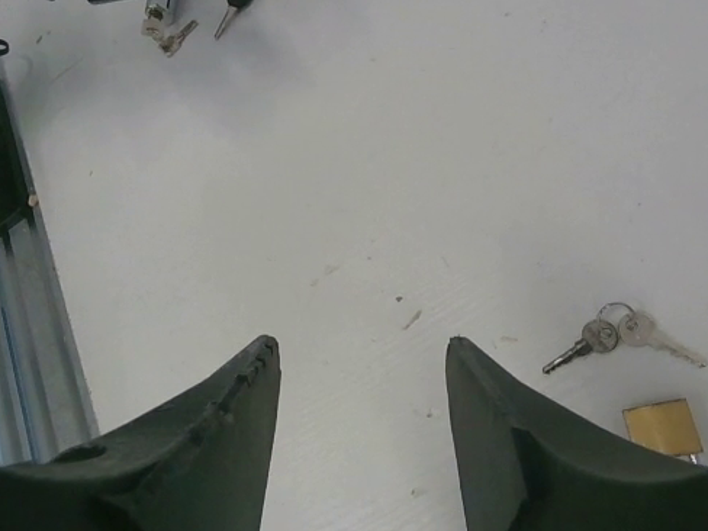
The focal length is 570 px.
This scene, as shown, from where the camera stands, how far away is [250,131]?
43.9 centimetres

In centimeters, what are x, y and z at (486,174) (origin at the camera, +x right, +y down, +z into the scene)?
(8.4, -5.7, 35.5)

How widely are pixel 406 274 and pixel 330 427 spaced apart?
0.341ft

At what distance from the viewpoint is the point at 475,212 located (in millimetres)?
349

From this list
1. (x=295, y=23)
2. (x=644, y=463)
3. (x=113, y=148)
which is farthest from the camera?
(x=113, y=148)

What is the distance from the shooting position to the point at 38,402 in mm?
432

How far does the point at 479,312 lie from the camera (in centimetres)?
32.7

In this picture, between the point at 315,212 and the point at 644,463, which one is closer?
the point at 644,463

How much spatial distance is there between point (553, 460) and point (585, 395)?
248 millimetres

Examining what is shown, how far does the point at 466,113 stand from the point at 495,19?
75 millimetres

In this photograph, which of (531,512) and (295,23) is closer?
(531,512)

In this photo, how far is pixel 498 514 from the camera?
89 mm

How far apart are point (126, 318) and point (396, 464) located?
0.765ft

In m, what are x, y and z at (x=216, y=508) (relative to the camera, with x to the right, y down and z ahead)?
(-0.021, 0.037, 0.086)

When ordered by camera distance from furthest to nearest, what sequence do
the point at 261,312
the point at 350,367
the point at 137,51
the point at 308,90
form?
1. the point at 137,51
2. the point at 308,90
3. the point at 261,312
4. the point at 350,367

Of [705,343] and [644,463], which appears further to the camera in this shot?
[705,343]

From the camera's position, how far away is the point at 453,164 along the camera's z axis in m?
0.36

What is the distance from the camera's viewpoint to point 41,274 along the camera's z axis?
0.47 meters

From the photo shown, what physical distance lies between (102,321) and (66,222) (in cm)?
10.6

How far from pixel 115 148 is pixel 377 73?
23.7 centimetres

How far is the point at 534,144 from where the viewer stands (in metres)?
0.35

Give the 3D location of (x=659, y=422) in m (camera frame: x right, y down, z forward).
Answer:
(0.148, 0.076, 0.265)

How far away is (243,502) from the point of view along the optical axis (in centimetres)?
10.2
